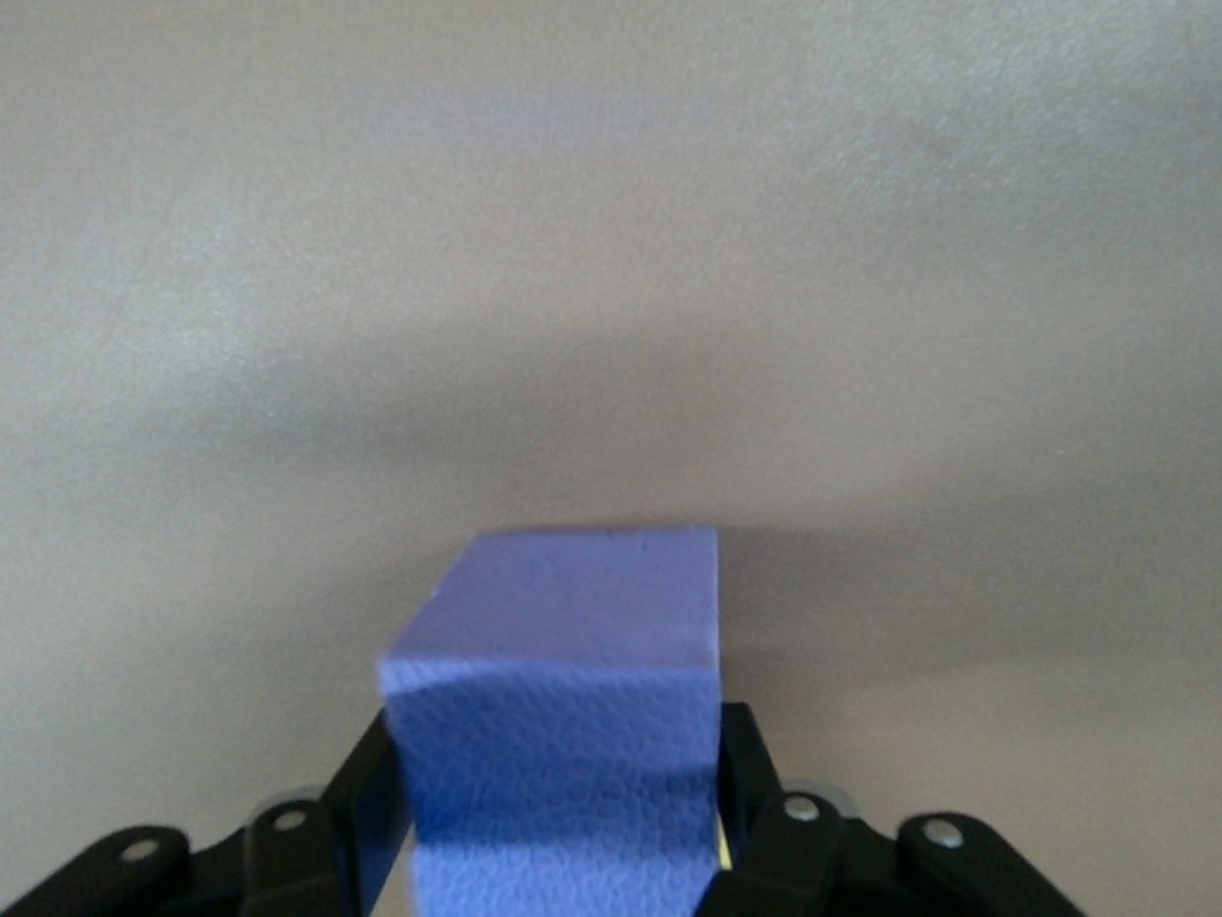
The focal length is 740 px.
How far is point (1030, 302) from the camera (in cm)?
15.6
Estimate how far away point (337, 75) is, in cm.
15.8
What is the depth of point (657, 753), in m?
0.13
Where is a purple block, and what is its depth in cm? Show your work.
Location: (554, 682)
Edge pixels: (391, 726), (719, 721)
Size in pixels = √((719 - 391)² + (726 - 721)²) = 328 px
Real size ≈ 5.8 cm
Distance = focal length · real size / size in pixels = 740 · 5.8 / 328 = 13.1 cm
